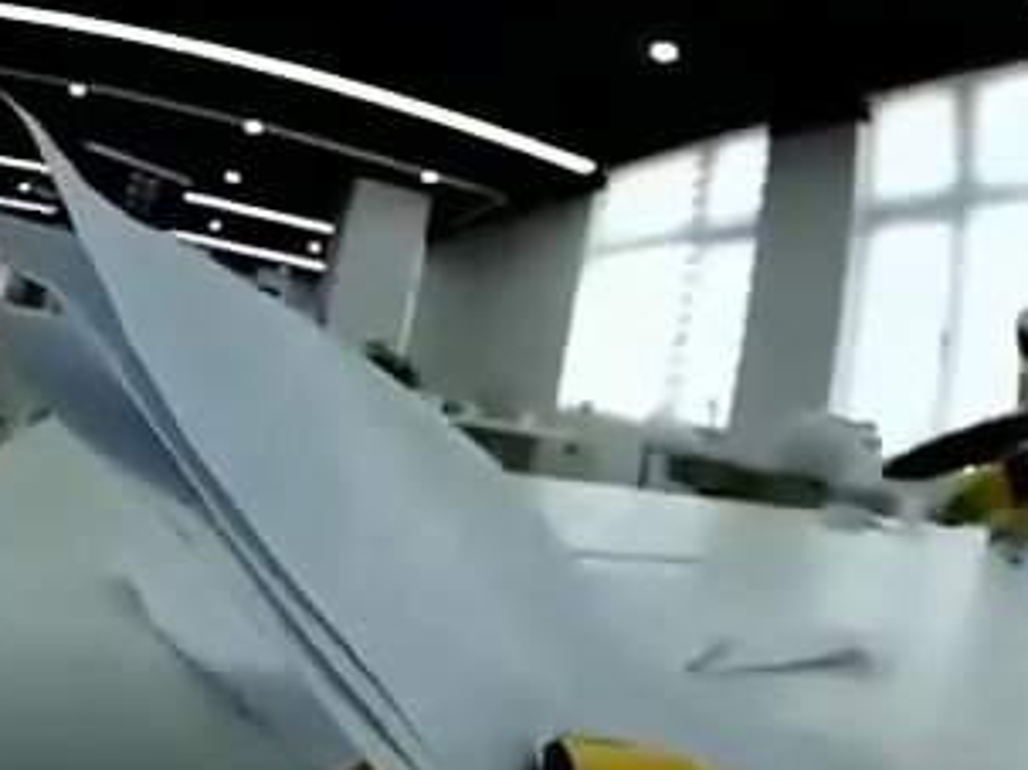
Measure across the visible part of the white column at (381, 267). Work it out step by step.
True span ≈ 78.1 cm
Edges: (334, 257), (420, 276)
Span in pixels = √((420 - 334)² + (276 - 257)²) = 88 px
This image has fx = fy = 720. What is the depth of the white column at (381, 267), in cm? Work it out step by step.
Depth = focal length · true span / span in pixels = 720 · 78.1 / 88 = 639.0 cm
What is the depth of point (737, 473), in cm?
297.0
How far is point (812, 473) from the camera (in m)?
2.646
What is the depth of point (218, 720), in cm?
20.3
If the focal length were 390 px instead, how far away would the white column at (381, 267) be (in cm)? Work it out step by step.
Depth = focal length · true span / span in pixels = 390 · 78.1 / 88 = 346.1 cm
